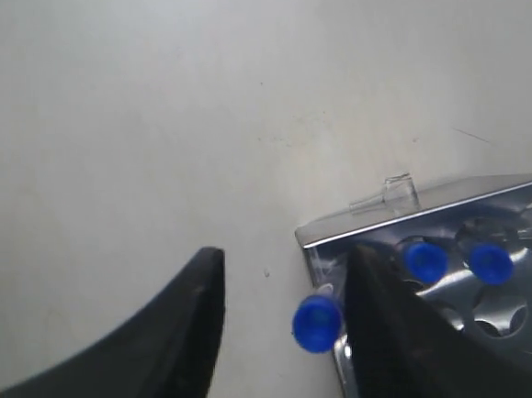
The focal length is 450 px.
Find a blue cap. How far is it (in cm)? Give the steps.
Pixel: (489, 262)
Edges: (491, 244), (491, 283)
Size in the image = 283 - 244 = 39 px
Real size ≈ 1.2 cm
Distance = focal length · real size / size in the image = 450 · 1.2 / 39 = 13.8 cm
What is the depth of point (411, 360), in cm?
7.0
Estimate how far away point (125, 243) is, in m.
0.26
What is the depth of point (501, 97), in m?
0.27
